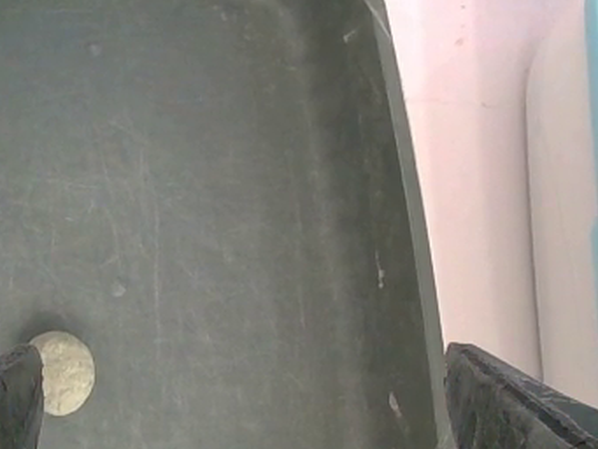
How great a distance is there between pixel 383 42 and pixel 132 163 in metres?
0.13

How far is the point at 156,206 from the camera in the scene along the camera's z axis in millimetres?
327

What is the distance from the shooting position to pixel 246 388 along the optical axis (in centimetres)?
32.2

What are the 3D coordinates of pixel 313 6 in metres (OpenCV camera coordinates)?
(0.006, -0.109, 0.354)

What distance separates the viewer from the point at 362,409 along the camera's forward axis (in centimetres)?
33.2

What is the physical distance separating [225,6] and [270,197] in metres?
0.10

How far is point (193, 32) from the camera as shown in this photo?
352mm

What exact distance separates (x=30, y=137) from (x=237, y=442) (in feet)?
0.57

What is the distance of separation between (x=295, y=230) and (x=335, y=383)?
0.08 metres

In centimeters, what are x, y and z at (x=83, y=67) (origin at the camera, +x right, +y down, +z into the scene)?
(-10.4, -7.5, 32.8)

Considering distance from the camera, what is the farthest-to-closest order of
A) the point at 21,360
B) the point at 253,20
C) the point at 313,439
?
1. the point at 253,20
2. the point at 313,439
3. the point at 21,360

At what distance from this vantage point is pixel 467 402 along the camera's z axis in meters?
0.14

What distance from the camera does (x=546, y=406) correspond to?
10.6 centimetres

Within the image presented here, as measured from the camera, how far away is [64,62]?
0.33m

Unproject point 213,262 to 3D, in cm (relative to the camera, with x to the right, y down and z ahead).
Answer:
(-4.2, 1.9, 33.0)

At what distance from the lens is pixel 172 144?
1.102 feet

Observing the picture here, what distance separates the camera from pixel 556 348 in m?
0.36

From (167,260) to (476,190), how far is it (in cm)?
18.0

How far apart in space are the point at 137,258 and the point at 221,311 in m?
0.05

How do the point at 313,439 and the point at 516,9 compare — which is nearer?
the point at 313,439

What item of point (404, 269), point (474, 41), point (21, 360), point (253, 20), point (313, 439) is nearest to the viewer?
point (21, 360)

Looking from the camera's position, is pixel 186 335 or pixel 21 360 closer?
pixel 21 360

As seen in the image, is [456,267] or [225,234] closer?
[225,234]
